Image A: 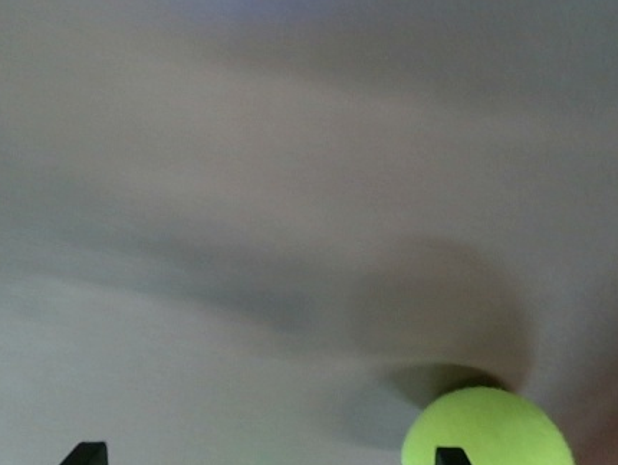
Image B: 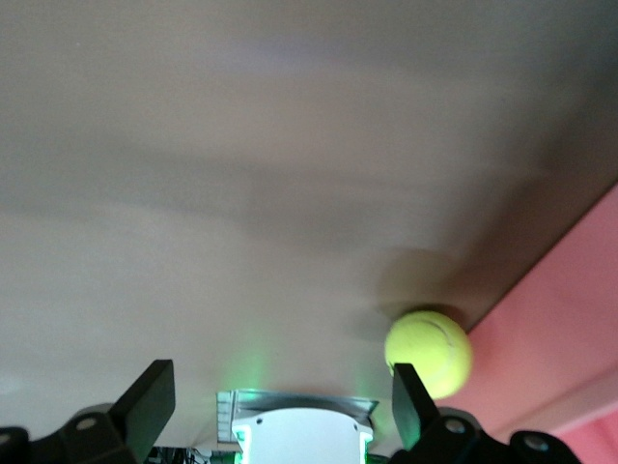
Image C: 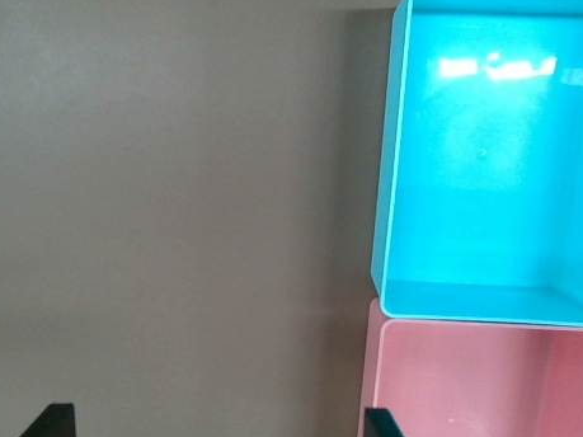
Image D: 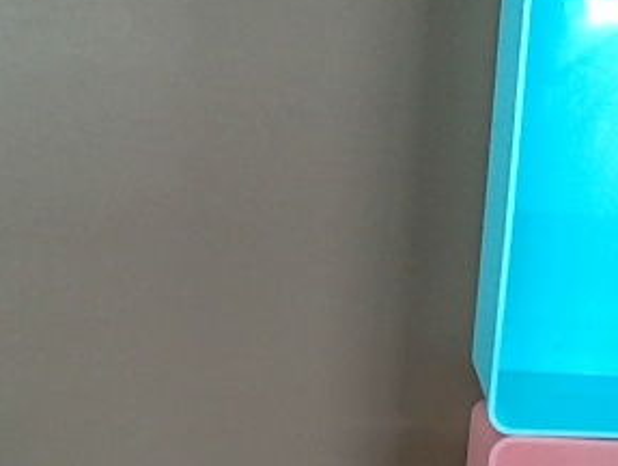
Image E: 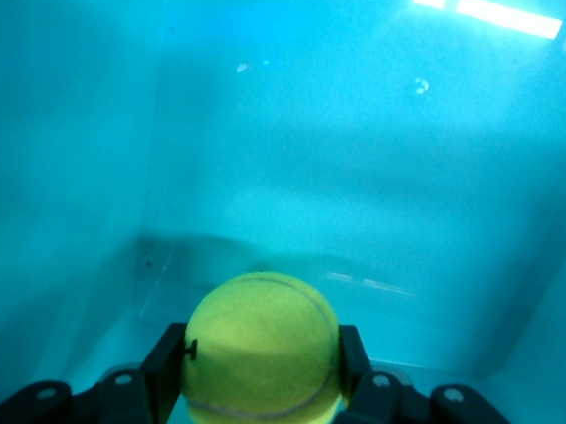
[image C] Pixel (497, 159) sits 0.562 meters from the camera.
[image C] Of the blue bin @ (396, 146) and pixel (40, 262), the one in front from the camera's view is the blue bin @ (396, 146).
